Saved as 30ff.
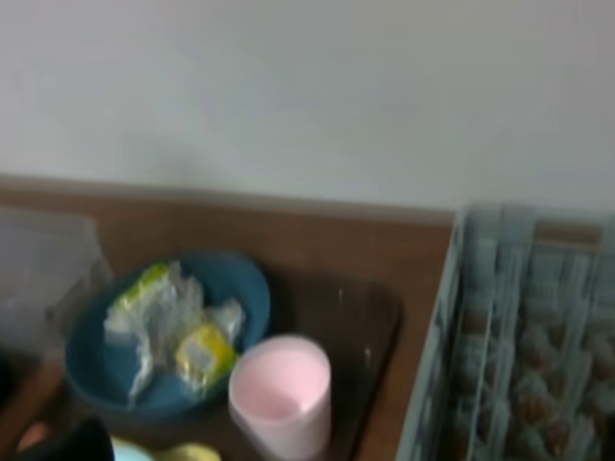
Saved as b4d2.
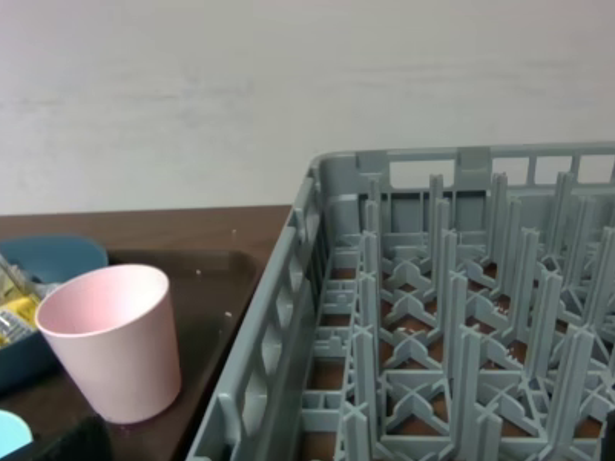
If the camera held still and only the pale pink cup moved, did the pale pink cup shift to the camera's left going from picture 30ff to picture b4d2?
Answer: yes
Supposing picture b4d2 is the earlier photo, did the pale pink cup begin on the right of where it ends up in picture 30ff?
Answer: no
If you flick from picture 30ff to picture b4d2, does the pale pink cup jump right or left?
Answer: left
